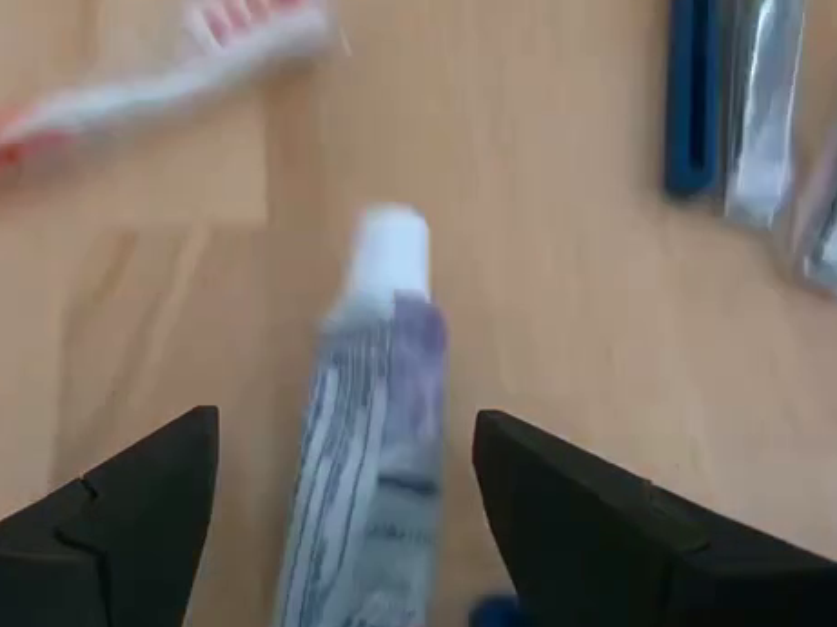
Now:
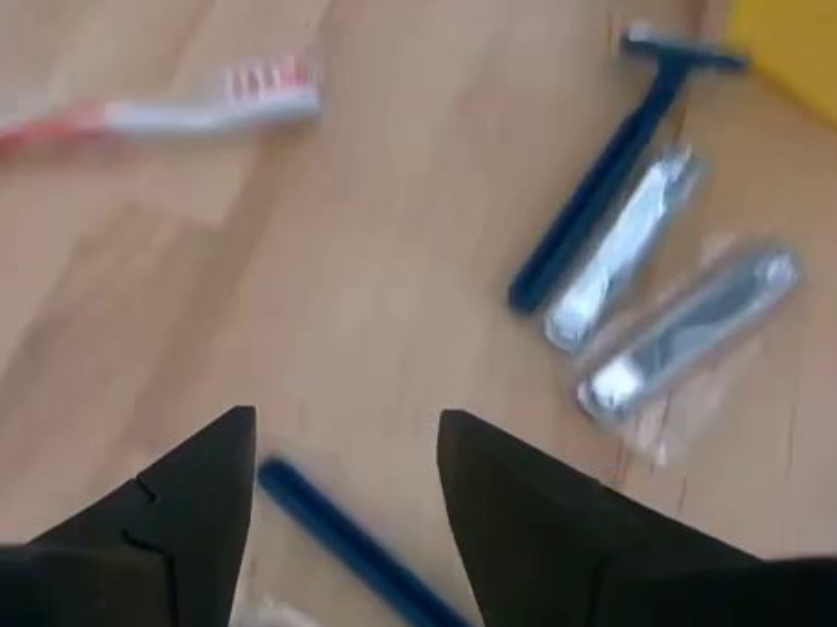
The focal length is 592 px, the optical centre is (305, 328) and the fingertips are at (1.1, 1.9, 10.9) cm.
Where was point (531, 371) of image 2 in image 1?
[730, 262]
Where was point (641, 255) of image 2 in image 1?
[797, 89]
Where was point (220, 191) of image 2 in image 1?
[243, 173]
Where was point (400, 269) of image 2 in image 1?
[524, 198]
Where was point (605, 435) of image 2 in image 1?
out of view
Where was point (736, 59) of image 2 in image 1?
out of view
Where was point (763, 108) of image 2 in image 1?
out of view
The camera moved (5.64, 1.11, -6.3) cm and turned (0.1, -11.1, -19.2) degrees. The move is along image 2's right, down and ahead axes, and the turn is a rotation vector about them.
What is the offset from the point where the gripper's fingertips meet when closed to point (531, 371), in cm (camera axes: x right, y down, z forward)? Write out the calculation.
In image 1: (730, 262)
Lens distortion: small
Corrected for the turn = (730, 262) rotated by (-0.1, 11.1, 19.2) degrees = (930, 443)
Shift in x = 930 - 531 = 399 px
Pixels from centre = 930 - 305 = 625 px
Depth = (focal length * move right - pixels from centre * move ahead) / shift = (592 * 5.64 - 625 * (-6.3)) / 399 = (3338.88 - (-3937.5)) / 399 = 7276.38 / 399 = 18.2 cm
Right of the camera = (x - centre x) * depth / focal length = (531 - 305) * 18.2 / 592 = 6.9 cm
Down from the camera = (y - centre y) * depth / focal length = (371 - 328) * 18.2 / 592 = 1.3 cm
From the fingertips = (right, down, depth) - fingertips = (6.9, 1.3, 18.2) - (1.1, 1.9, 10.9) = (5.8, -0.6, 7.3) cm
Between the fingers? no
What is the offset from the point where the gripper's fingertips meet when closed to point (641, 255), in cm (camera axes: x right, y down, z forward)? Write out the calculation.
In image 1: (797, 89)
Lens distortion: small
Corrected for the turn = (797, 89) rotated by (-0.1, 11.1, 19.2) degrees = (1100, 273)
Shift in x = 1100 - 641 = 459 px
Pixels from centre = 1100 - 305 = 795 px
Depth = (focal length * move right - pixels from centre * move ahead) / shift = (592 * 5.64 - 795 * (-6.3)) / 459 = (3338.88 - (-5008.5)) / 459 = 8347.38 / 459 = 18.2 cm
Right of the camera: about 10.5 cm
Down from the camera: about -2.3 cm
From the fingertips = (right, down, depth) - fingertips = (10.5, -2.3, 18.2) - (1.1, 1.9, 10.9) = (9.4, -4.2, 7.3) cm
Between the fingers? no
